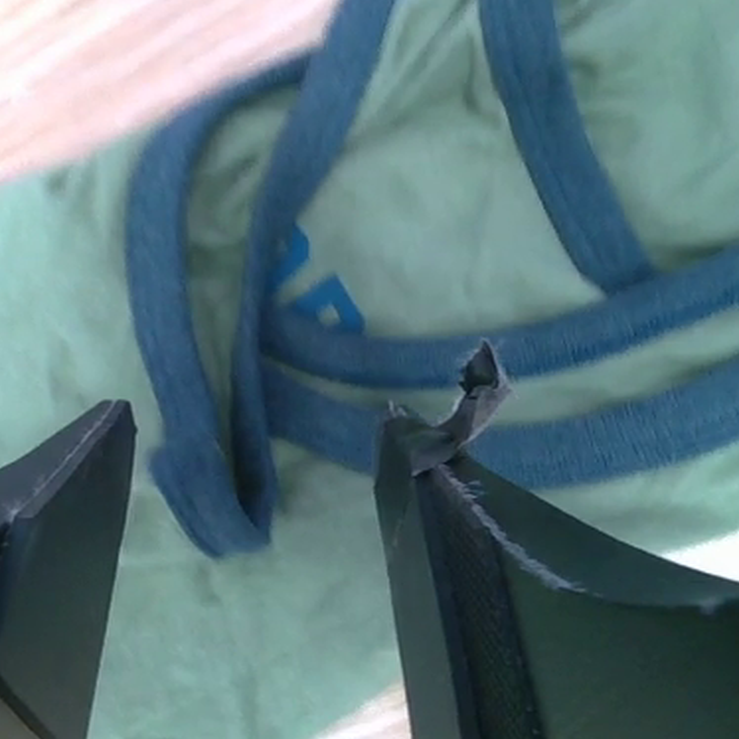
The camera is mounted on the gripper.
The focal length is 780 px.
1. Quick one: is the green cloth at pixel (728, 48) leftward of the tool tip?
No
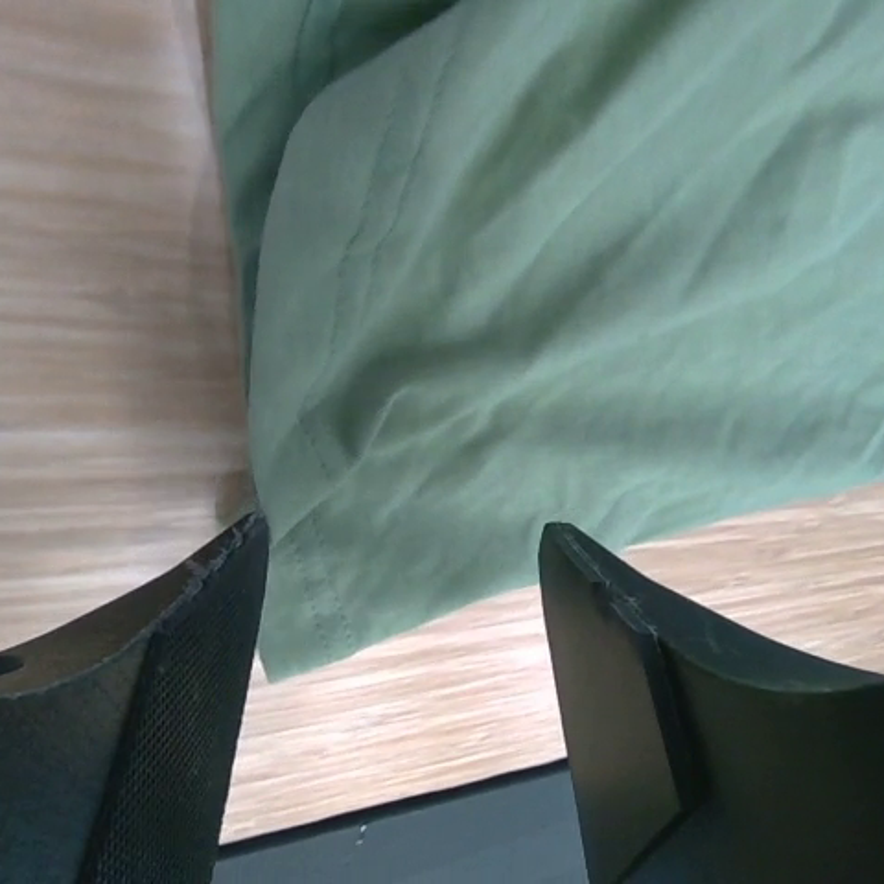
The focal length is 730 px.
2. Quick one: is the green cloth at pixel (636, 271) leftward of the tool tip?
No
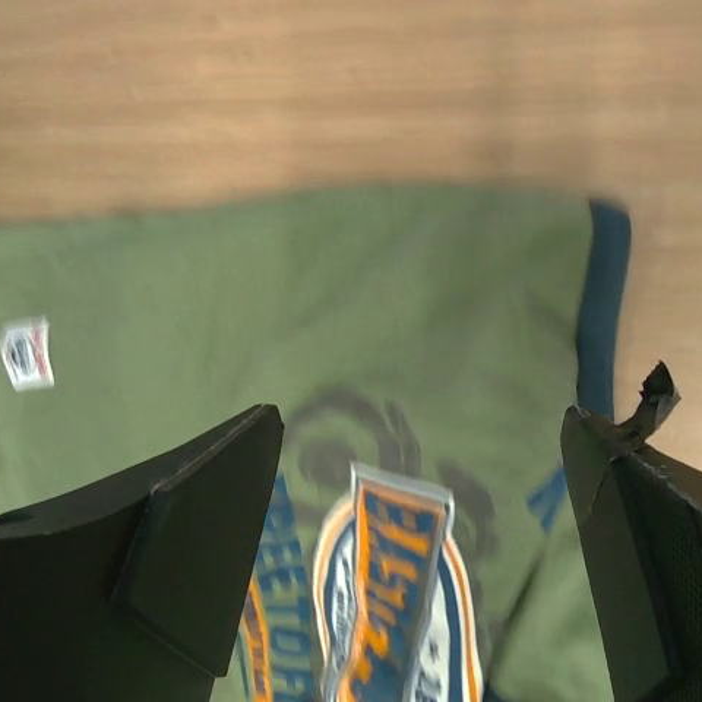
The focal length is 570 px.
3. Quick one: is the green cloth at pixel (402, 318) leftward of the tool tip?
Yes
